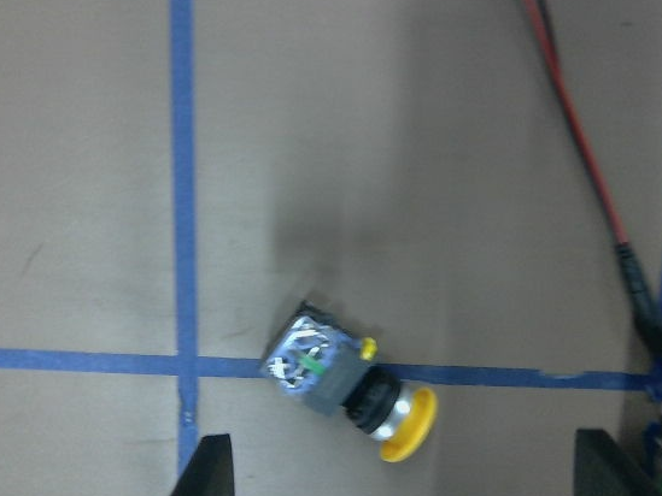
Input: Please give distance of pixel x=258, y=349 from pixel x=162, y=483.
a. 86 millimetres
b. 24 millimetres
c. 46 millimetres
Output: a. 86 millimetres
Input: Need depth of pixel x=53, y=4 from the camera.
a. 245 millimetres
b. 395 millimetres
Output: a. 245 millimetres
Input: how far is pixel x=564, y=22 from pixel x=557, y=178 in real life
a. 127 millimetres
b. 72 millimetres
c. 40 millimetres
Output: b. 72 millimetres
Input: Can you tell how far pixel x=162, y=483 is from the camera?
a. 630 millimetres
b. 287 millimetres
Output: b. 287 millimetres
